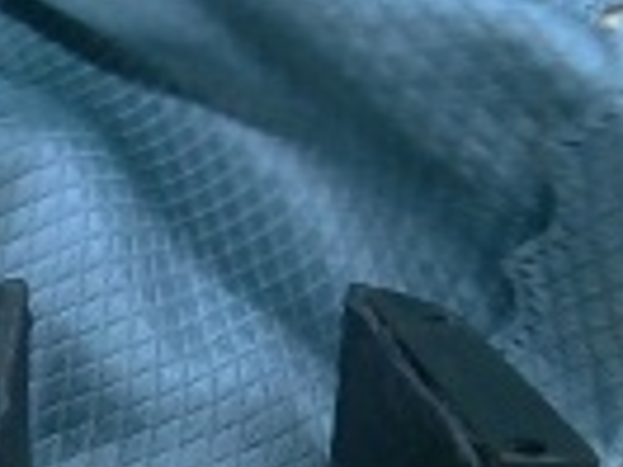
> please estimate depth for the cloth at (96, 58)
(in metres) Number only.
0.121
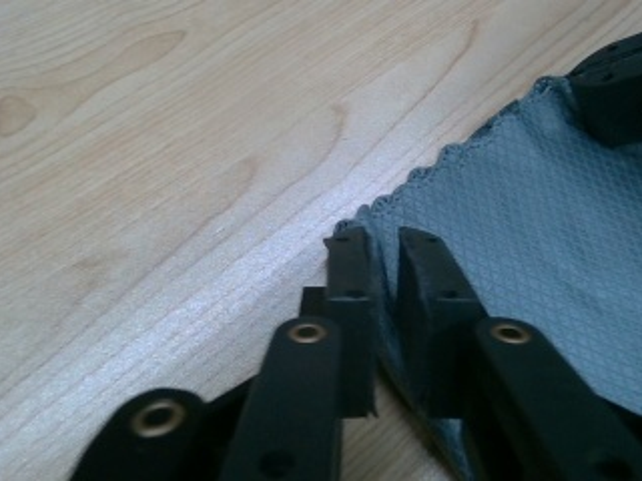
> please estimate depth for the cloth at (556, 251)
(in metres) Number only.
0.103
